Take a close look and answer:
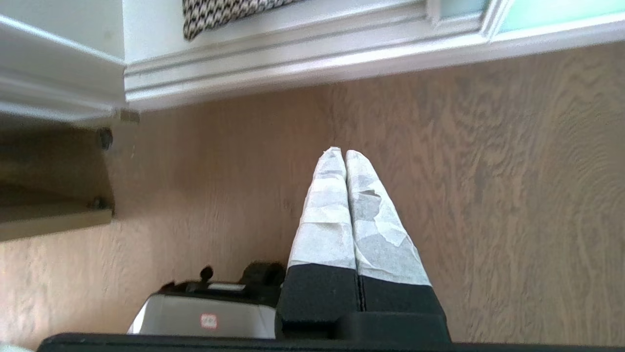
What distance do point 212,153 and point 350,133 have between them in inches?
14.37

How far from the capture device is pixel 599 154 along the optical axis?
1.808 ft

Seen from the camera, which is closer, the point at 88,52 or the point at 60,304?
the point at 88,52

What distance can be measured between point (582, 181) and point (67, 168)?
133.4 centimetres

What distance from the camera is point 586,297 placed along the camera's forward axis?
56.7cm

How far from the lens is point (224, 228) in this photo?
0.807 m

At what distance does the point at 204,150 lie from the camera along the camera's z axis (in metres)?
0.822

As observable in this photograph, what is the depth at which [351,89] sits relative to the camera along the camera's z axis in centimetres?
69.3

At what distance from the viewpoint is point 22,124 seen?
0.870 meters

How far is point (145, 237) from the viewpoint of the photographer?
89.1cm

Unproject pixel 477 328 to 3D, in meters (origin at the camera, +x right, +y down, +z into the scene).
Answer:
(0.328, 0.304, 0.625)

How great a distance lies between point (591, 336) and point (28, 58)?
1.194 metres

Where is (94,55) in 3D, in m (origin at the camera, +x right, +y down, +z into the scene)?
(-0.519, -0.286, 0.738)

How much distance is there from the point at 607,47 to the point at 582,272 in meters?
0.399

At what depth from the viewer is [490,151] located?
60.7 cm

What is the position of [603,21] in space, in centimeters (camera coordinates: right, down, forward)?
(45.0, -24.1, 48.6)

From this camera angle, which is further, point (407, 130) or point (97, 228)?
point (97, 228)

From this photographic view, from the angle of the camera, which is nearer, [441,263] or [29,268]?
[441,263]

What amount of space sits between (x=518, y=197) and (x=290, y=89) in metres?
0.526

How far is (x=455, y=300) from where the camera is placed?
2.088 ft

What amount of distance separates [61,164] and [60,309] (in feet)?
1.553
